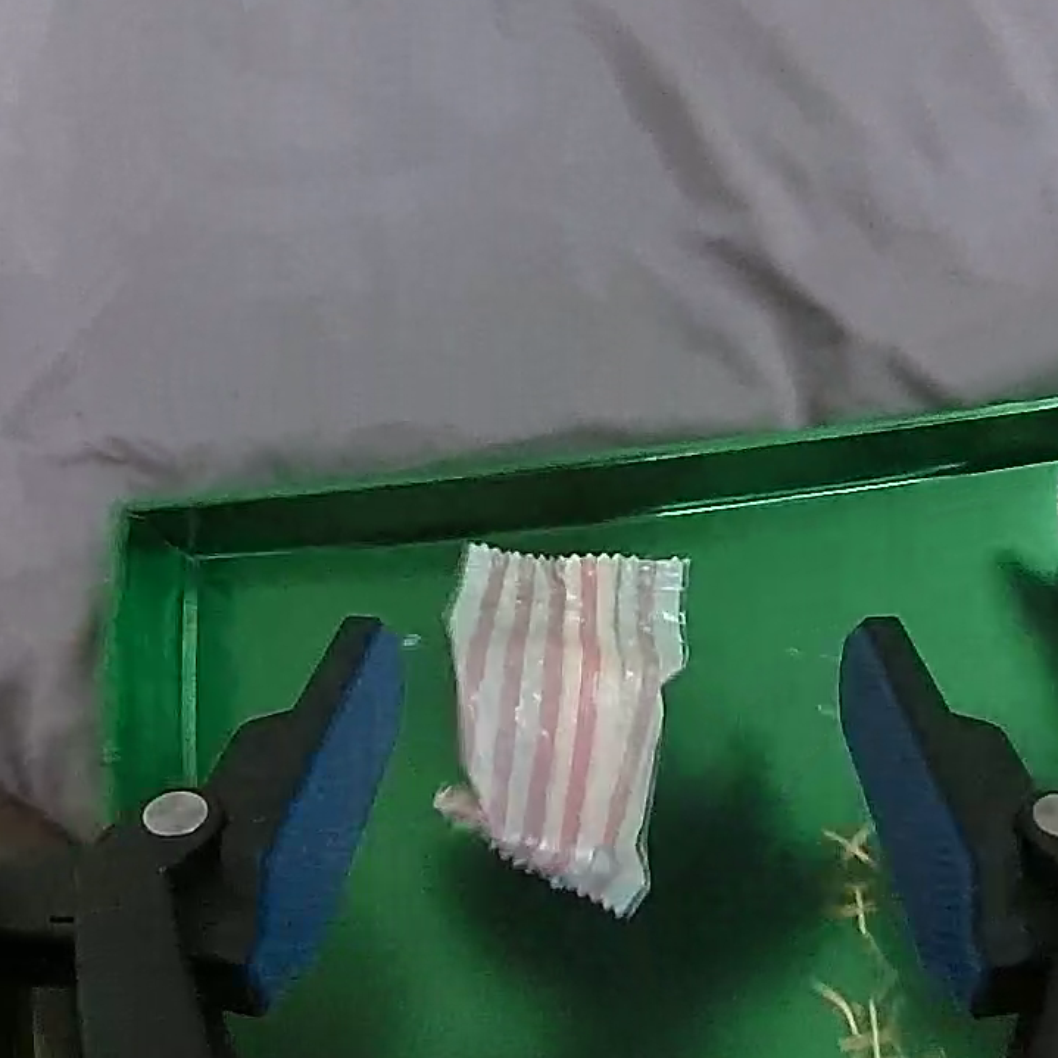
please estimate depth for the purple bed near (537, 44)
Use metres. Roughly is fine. about 0.25 metres
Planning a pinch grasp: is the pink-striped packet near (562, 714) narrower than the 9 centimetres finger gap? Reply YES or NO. YES
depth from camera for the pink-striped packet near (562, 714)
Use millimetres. about 165 millimetres
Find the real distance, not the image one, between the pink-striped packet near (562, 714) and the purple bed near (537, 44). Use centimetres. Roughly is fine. about 19 centimetres
